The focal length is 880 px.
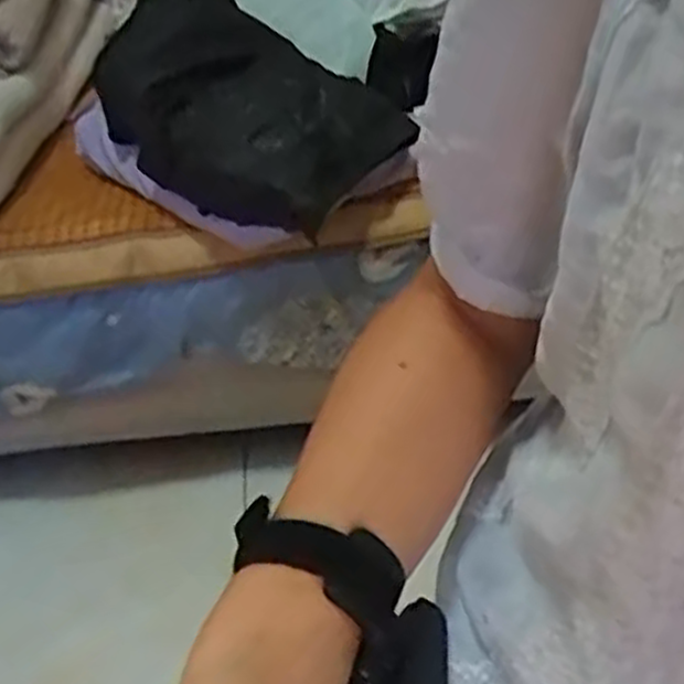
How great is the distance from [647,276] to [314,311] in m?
0.821

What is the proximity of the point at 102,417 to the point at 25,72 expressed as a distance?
18.11 inches

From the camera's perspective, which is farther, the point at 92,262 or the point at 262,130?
the point at 92,262

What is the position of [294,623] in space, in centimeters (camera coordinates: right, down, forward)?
(-1.7, 9.8, 30.2)

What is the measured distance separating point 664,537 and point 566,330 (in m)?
0.094

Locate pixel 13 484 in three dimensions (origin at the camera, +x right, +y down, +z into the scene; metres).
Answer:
(-0.446, 0.194, 1.192)

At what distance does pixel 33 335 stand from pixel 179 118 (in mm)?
296

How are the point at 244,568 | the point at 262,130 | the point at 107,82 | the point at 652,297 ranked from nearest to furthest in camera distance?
the point at 652,297 < the point at 244,568 < the point at 262,130 < the point at 107,82

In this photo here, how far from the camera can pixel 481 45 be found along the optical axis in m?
0.306

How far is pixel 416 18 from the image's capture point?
3.928ft

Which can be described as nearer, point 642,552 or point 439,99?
point 642,552

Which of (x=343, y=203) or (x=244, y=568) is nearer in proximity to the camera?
(x=244, y=568)

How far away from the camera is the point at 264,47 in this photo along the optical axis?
1052 millimetres

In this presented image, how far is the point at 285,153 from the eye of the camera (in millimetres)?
914

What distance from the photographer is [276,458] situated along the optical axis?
47.32 inches

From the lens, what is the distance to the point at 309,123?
0.913 meters

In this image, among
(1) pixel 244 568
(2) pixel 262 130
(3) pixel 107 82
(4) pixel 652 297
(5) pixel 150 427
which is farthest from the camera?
(5) pixel 150 427

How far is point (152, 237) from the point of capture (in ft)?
3.323

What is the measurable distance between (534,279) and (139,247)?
72.9cm

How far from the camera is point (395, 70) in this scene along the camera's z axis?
3.867ft

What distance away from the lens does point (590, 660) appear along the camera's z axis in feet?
0.930

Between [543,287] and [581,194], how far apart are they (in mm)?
86

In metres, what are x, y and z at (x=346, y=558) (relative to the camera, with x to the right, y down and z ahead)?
(0.002, 0.081, 0.325)
